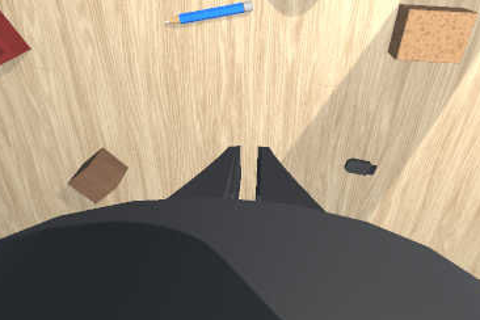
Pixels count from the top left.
Operator: What two moves in the plane perpendicular to the gripper's axis would put the TCP in line with the plug at (360, 167) in m?
Robot: right: 0.124, then down: 0.167
Operator: The cube at (99, 176) and the pencil at (213, 13), which one is more close to the robot fingers?
Robot: pencil
Operator: how much further forward from the fingertips to the plug at (360, 167)
Give it in m.
Robot: 0.257
Operator: How far do I need to slide sideways to line up with the box at (430, 33) in m?
Robot: right: 0.161
Operator: What is the current distance between the fingertips and the spot at pixel (177, 60) in m?
Robot: 0.271
Operator: how much further forward from the fingertips to the box at (430, 33)
Give it in m.
Robot: 0.226
